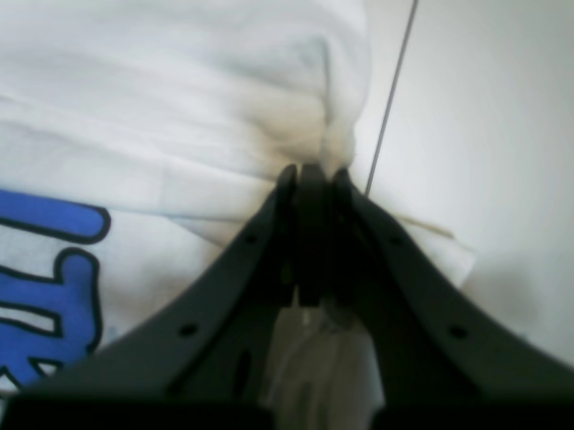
Q1. How far away does the spot at pixel (540, 55) sit from the point where this was shot? (in millimetres) Just the number.
A1. 112

Q2. distance the spot at pixel (405, 146) and the spot at pixel (393, 138)
(in millimetres) Just the number.
A2. 6

Q3. Judging by depth only, is the spot at pixel (250, 125) nearer to the viewer than the spot at pixel (262, 219)? Return a boolean.
A3. false

Q4. If I'm looking through this camera, how far away is the spot at pixel (405, 146)? (in millimetres) Just the number.
A4. 124

Q5. Say the depth of the spot at pixel (163, 184). (in millimetres) Just the number.
A5. 130

Q6. What's the depth of the spot at pixel (521, 242) in this frame? (in millimetres) Just the number.
A6. 126

Q7. I want to know how far the spot at pixel (393, 138) is from the camera. (in millimetres) Just the number.
A7. 124

